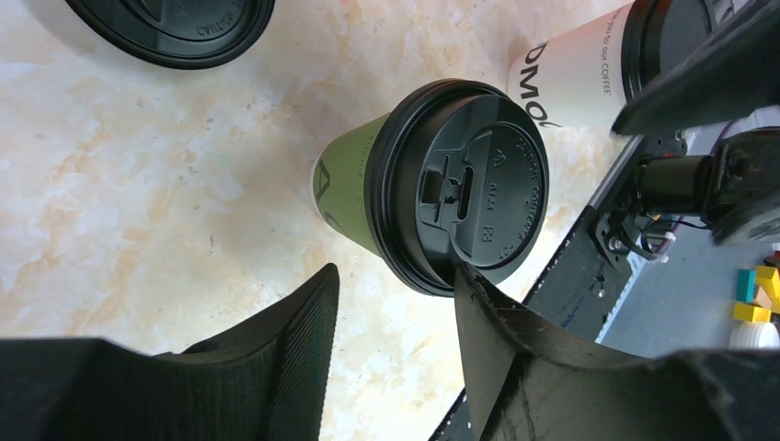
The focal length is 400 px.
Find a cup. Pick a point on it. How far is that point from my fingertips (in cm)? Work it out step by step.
Where the fingertips would meet: at (396, 272), depth ≈ 14.9 cm
Cup: at (431, 178), depth ≈ 14.0 cm
Ahead = object depth − fingertip depth = 14.0 − 14.9 = -0.9 cm
Right of the fingertips ≈ 1.2 cm
Down from the fingertips ≈ -3.4 cm
Total distance = √(ahead² + right² + down²) = √((-0.9)² + 1.2² + (-3.4)²) = 3.7 cm
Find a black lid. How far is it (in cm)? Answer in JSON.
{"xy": [185, 34], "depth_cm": 19.0}
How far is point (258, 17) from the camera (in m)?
0.204
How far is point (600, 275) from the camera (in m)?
0.418
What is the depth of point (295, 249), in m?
0.244
